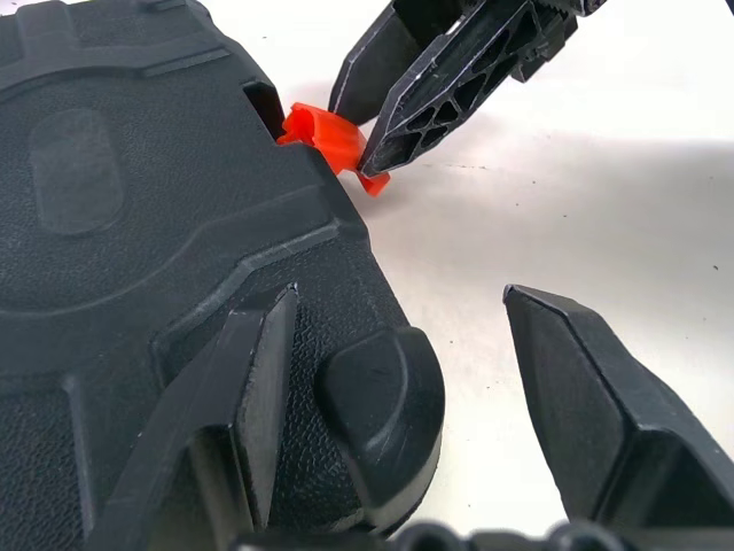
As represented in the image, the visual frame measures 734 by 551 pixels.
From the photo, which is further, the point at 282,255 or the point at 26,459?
the point at 282,255

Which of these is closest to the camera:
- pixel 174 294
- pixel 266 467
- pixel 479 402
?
pixel 266 467

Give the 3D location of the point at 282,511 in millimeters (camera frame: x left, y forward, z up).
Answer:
(16, 85, -45)

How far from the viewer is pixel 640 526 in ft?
0.209

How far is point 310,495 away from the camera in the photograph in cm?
8.7

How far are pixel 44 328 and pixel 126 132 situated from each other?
0.223 ft

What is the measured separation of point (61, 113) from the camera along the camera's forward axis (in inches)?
5.74

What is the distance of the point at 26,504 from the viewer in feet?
0.273

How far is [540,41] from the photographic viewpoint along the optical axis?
0.469 ft

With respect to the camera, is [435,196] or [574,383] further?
[435,196]

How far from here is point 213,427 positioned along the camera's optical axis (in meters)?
0.060

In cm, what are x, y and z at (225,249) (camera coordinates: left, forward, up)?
(3.6, 11.7, 0.7)

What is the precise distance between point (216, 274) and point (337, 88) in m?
0.106

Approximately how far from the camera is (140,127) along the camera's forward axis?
14.2cm

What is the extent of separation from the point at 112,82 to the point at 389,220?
114mm

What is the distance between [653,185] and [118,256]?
22.3cm

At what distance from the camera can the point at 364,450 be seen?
0.286ft

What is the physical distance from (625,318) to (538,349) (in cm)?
10.0

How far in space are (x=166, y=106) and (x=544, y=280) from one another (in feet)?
0.491

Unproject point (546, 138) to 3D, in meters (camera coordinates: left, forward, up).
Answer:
(-0.091, 0.228, 0.070)

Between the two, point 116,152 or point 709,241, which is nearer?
point 116,152

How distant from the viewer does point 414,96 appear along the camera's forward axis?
14.2cm

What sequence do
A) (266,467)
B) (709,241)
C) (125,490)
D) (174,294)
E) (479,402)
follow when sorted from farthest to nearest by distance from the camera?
(709,241), (479,402), (174,294), (266,467), (125,490)
